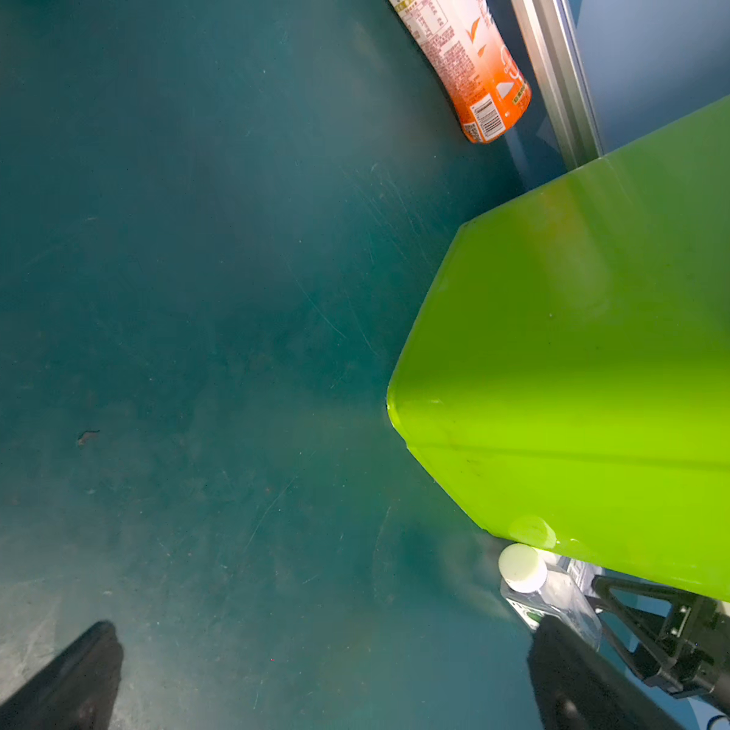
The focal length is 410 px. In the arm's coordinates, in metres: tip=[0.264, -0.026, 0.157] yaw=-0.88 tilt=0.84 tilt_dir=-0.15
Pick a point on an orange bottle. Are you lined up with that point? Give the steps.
Orange bottle: at (468, 69)
Spot straight below the gripper: (133, 524)
Gap right in the picture: about 0.246 m
Gap up in the picture: about 0.327 m
Picture right, in the arm's axes = (cos(yaw), sin(yaw)) = (cos(-0.88), sin(-0.88)) = (0.637, -0.771)
Picture up, in the arm's axes = (-sin(yaw), cos(yaw)) = (0.771, 0.637)
Move = gap right * picture right + gap up * picture up = 0.246 * (0.637, -0.771) + 0.327 * (0.771, 0.637) = (0.409, 0.019) m
Target = tip + move = (0.264, -0.026) + (0.409, 0.019) = (0.673, -0.007) m
Distance to move = sqrt(0.409^2 + 0.019^2) = 0.409 m
Lined up (within 0.02 m)? 0.409 >= 0.02, so no
